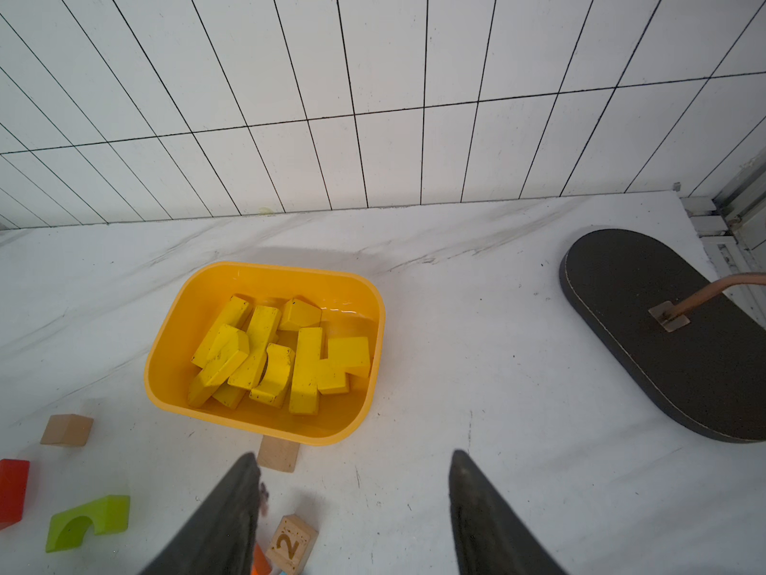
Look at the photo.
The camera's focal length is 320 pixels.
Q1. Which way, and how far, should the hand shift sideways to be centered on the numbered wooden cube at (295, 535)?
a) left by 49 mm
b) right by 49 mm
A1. a

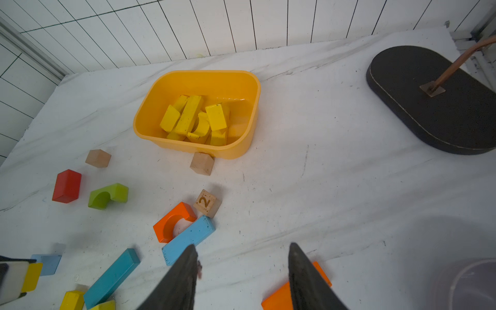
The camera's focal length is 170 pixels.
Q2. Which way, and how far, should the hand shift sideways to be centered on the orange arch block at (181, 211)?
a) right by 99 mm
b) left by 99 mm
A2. b

